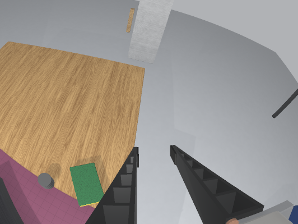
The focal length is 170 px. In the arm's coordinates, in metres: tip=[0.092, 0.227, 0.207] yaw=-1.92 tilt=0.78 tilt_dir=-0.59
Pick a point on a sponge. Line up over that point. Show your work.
Sponge: pixel (86, 184)
Going straight down, the gripper lands at: (122, 193)
Error right in the image ≈ -0.081 m
Error up in the image ≈ 0.010 m
Image right, in the arm's axes = (cos(yaw), sin(yaw)) = (cos(-1.92), sin(-1.92)) = (-0.342, -0.940)
Image up, in the arm's axes = (-sin(yaw), cos(yaw)) = (0.940, -0.342)
Move = error right · image right + error up · image up = -0.081 · (-0.342, -0.940) + 0.010 · (0.940, -0.342) = (0.037, 0.073) m
New position = tip + move = (0.092, 0.227) + (0.037, 0.073) = (0.129, 0.300) m
Distance to move = √(0.037² + 0.073²) = 0.082 m
Lined up before the move (within 0.02 m)? 0.082 ≥ 0.02, so no
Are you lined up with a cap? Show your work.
Cap: pixel (46, 180)
Going straight down, the gripper lands at: (122, 193)
Error right in the image ≈ -0.169 m
Error up in the image ≈ 0.001 m
Image right, in the arm's axes = (cos(yaw), sin(yaw)) = (cos(-1.92), sin(-1.92)) = (-0.342, -0.940)
Image up, in the arm's axes = (-sin(yaw), cos(yaw)) = (0.940, -0.342)
Move = error right · image right + error up · image up = -0.169 · (-0.342, -0.940) + 0.001 · (0.940, -0.342) = (0.059, 0.159) m
New position = tip + move = (0.092, 0.227) + (0.059, 0.159) = (0.151, 0.386) m
Distance to move = √(0.059² + 0.159²) = 0.170 m
Lined up (within 0.02 m)? 0.170 ≥ 0.02, so no
